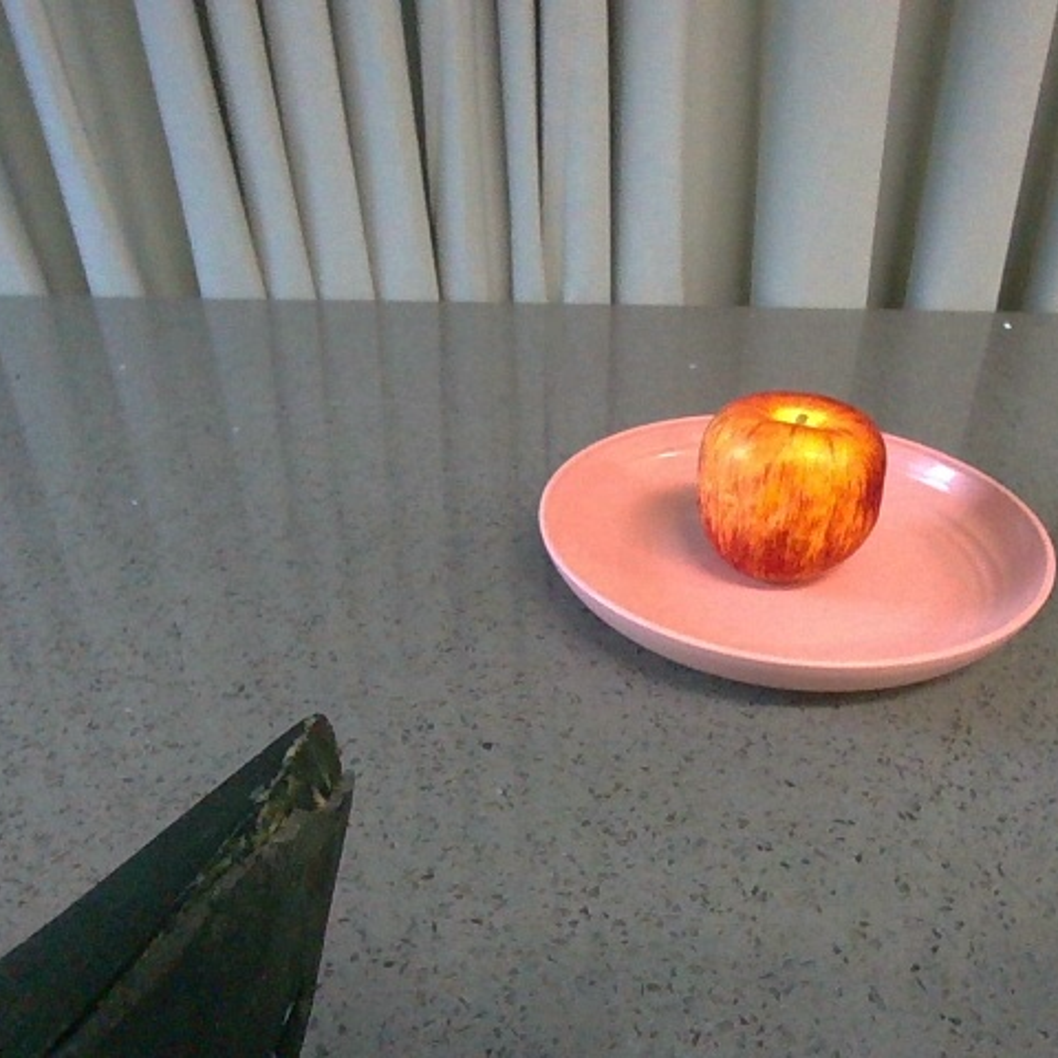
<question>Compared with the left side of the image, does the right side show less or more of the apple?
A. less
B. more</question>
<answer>B</answer>
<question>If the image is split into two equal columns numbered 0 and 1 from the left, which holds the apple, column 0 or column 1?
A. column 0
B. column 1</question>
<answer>B</answer>
